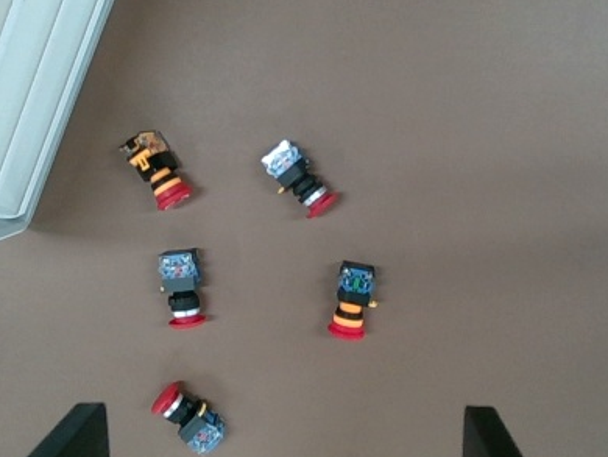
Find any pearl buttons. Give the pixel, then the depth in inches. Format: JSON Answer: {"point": null, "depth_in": null}
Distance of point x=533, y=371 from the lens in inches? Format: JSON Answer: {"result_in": 25.4}
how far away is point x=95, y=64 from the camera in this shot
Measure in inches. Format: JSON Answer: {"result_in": 23.9}
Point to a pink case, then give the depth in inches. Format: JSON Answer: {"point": null, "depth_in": null}
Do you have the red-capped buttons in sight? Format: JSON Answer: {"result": true}
